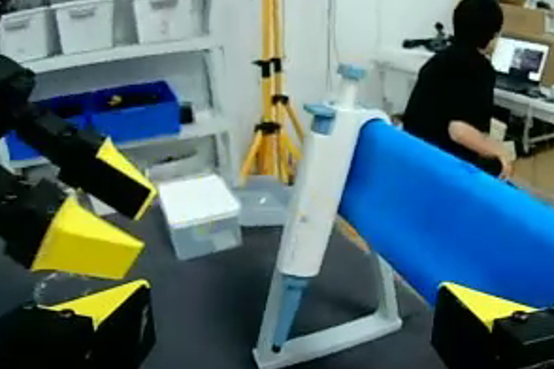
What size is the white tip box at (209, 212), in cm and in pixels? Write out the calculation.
Real size ≈ 10.5 cm
Opposite edges: (168, 223), (239, 205)
Size in pixels = √((239 - 168)² + (223 - 205)²) = 73 px
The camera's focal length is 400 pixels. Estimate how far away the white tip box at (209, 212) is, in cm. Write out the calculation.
Depth = focal length × real size / size in pixels = 400 × 10.5 / 73 = 57.5 cm
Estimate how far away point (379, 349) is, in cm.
38.0
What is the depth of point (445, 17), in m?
3.00
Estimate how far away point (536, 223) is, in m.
0.13
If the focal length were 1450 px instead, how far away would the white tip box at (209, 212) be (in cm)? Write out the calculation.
Depth = focal length × real size / size in pixels = 1450 × 10.5 / 73 = 208.6 cm
